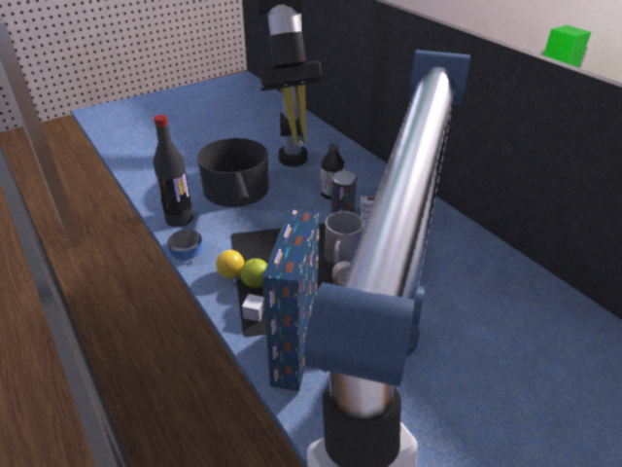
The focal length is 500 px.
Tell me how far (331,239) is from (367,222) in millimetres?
669

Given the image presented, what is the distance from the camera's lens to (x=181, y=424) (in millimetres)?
1868

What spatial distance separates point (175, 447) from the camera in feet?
5.905

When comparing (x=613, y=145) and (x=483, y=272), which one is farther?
(x=483, y=272)

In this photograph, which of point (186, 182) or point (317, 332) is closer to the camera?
point (317, 332)

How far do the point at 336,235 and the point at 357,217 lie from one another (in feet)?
0.284

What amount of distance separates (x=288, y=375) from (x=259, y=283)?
271 millimetres

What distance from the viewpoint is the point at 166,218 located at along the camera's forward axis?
4.426ft

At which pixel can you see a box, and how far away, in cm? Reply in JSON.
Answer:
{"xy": [291, 297], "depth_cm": 80.2}

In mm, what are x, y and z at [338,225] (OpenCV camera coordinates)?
(70, -21, 1266)

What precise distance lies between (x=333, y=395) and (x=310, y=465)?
8.7 cm

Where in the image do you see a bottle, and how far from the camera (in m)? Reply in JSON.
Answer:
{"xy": [171, 177], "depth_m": 1.259}

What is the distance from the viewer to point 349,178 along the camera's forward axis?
52.26 inches

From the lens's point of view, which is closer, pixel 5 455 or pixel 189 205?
pixel 189 205

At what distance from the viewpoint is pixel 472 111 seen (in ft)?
4.137

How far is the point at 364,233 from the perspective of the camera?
20.24 inches

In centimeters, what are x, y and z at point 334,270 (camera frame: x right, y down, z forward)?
(5.5, 8.6, 116.0)

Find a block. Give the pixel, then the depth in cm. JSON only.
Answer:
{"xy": [254, 307], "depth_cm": 107.6}

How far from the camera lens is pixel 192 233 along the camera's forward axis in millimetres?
1278

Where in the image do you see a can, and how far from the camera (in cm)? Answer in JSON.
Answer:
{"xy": [343, 192], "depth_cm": 132.6}

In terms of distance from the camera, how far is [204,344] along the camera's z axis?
215.8cm
